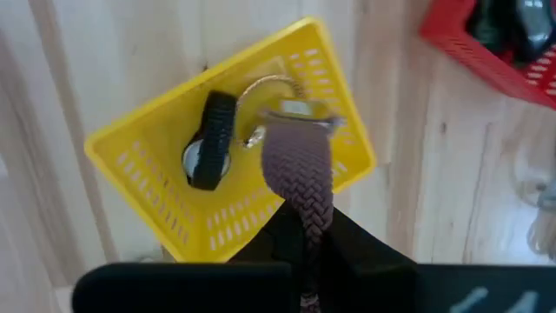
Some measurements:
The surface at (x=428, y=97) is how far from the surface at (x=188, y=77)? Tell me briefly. Estimated: 213 mm.
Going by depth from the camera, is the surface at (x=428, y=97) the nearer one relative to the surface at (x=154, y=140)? No.
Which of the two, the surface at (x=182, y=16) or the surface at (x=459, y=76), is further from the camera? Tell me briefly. The surface at (x=459, y=76), I'd say.
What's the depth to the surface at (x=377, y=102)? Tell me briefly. Approximately 249 mm.
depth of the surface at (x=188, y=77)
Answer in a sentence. The depth is 205 mm.
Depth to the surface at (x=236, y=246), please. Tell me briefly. Close to 191 mm.
